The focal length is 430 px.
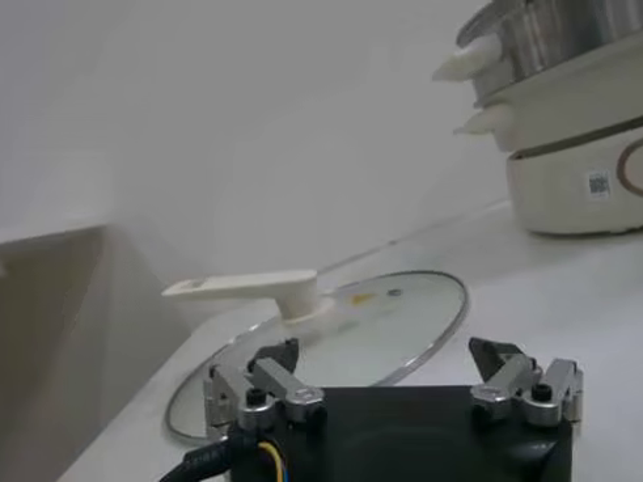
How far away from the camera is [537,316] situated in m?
0.281

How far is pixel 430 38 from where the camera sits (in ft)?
2.139

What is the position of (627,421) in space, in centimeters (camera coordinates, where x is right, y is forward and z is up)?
(12.9, 16.8, -7.6)

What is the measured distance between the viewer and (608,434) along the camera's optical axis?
0.166m

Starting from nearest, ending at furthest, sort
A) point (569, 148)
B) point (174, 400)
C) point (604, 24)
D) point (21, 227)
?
1. point (604, 24)
2. point (569, 148)
3. point (174, 400)
4. point (21, 227)

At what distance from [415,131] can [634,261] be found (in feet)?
1.421

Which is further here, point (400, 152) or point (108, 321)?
point (108, 321)

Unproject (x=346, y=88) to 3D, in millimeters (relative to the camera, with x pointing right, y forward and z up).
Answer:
(40, 668, 236)

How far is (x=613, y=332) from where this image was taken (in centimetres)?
22.8

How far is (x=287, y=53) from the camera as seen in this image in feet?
2.170

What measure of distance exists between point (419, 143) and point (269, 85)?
9.86 inches

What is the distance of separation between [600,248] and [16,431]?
0.920 meters

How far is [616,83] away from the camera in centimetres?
30.5

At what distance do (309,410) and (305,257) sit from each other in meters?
0.568

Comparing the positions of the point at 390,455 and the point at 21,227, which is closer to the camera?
the point at 390,455

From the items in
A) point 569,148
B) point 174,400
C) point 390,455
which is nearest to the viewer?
point 390,455

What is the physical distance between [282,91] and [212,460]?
610mm

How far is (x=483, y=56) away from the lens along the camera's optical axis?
14.87 inches

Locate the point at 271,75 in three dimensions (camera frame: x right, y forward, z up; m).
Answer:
(-0.074, 0.668, 0.252)

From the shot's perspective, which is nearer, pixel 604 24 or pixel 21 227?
pixel 604 24

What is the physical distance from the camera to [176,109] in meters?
0.681

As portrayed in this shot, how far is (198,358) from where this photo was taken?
0.529m

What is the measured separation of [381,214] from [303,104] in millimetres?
212
